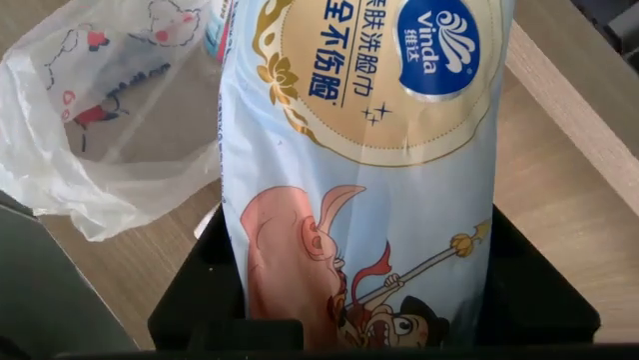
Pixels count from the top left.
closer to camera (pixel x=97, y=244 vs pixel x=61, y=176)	pixel x=61, y=176
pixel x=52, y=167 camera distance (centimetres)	20.9
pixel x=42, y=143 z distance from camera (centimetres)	21.1
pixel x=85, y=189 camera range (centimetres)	22.5
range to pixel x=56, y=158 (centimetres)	21.1
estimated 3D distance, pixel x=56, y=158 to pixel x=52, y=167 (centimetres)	0.7
